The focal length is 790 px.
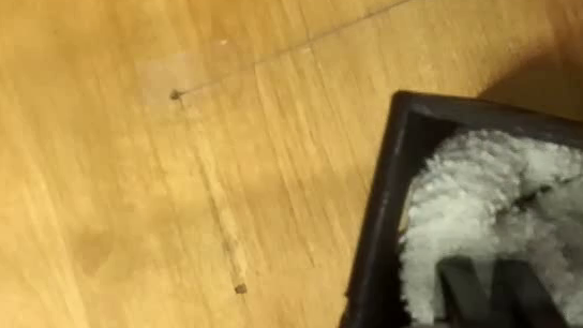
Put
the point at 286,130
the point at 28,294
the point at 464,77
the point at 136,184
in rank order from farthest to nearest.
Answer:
the point at 28,294, the point at 136,184, the point at 286,130, the point at 464,77

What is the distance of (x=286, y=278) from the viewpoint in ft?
1.069

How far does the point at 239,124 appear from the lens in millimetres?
328

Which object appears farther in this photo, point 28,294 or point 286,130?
point 28,294

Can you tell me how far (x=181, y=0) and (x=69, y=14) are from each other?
0.055 meters

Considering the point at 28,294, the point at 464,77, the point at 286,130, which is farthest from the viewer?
the point at 28,294

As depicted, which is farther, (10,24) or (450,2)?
(10,24)

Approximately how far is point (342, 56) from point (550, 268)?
164 mm

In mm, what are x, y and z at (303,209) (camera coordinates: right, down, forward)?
(5, 19, 321)

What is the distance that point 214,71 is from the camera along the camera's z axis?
0.331 meters

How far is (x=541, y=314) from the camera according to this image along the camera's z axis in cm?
13.9

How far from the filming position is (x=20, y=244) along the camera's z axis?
0.372m

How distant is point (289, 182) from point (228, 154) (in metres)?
0.029

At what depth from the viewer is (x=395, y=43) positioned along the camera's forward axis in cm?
30.2

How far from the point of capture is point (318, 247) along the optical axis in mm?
320

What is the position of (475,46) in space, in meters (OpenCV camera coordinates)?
(0.069, -0.044, 0.292)

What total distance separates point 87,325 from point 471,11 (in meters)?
0.218

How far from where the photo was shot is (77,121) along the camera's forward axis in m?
0.356

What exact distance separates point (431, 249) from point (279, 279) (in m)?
0.165

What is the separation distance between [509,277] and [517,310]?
11 mm

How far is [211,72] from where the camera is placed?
0.331 metres

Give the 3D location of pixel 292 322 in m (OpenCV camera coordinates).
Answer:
(0.000, 0.066, 0.327)
